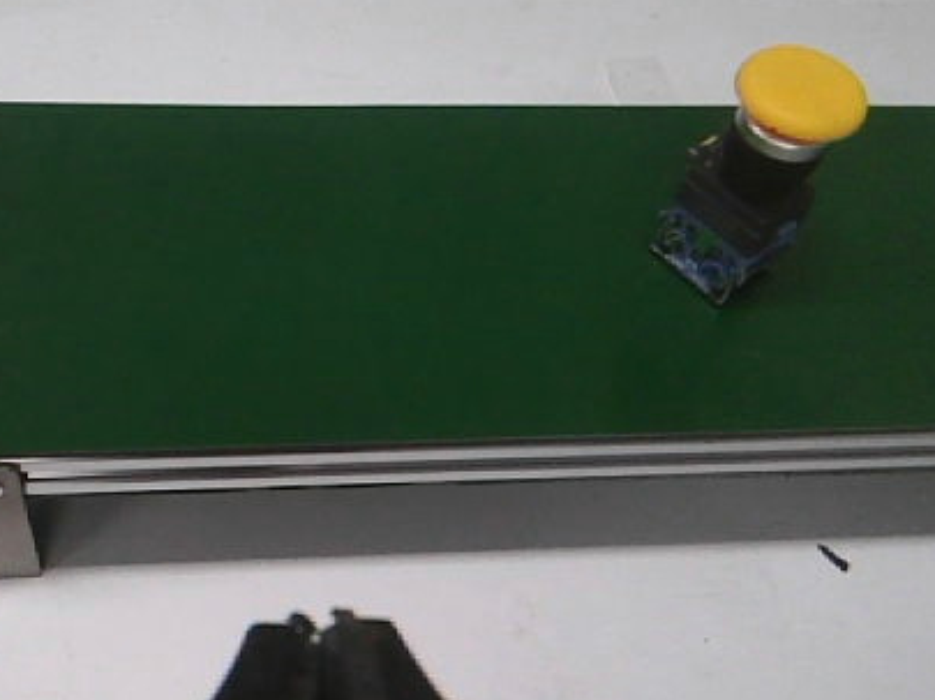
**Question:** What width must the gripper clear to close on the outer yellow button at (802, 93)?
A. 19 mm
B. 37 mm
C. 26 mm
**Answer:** B

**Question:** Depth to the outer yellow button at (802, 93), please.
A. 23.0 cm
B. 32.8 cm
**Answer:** B

